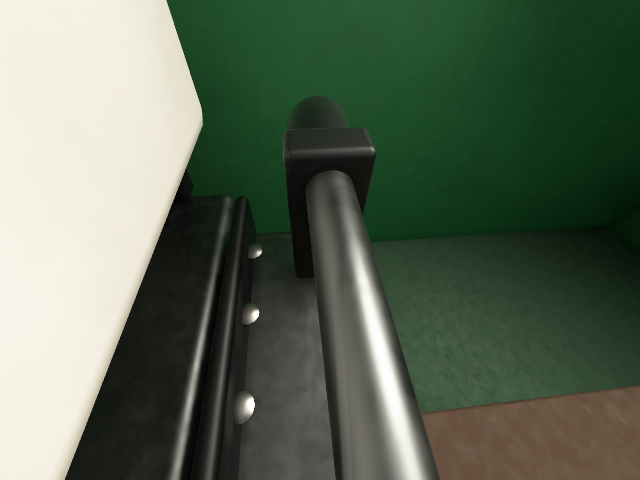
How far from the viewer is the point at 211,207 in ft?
3.020

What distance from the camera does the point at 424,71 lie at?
1.064m

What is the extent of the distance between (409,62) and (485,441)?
1.289m

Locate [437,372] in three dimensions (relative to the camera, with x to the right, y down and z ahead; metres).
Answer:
(0.640, 0.721, 1.375)

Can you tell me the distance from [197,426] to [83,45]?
658 millimetres

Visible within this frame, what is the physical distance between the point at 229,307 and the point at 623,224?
119.23 inches

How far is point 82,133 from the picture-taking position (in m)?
0.251

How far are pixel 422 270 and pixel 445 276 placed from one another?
0.515ft

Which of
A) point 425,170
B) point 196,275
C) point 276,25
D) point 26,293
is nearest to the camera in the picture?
point 26,293

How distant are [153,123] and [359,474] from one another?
0.493m

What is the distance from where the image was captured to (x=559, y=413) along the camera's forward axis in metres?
0.662

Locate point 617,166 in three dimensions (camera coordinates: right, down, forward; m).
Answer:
(1.886, -0.466, 1.601)

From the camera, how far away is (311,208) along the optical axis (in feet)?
1.341

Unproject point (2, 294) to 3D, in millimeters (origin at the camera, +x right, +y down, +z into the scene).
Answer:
(-220, 38, 175)

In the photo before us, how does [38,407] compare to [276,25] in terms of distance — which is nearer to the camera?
[38,407]

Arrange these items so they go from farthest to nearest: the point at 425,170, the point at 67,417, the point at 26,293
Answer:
the point at 425,170, the point at 67,417, the point at 26,293

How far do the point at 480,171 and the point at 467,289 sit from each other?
769mm

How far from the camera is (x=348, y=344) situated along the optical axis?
10.11 inches

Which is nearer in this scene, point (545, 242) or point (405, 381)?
point (405, 381)

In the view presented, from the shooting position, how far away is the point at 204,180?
1.363m

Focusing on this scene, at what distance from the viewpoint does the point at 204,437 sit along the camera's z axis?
38.0 cm

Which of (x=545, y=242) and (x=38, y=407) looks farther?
(x=545, y=242)

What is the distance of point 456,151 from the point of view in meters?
1.388
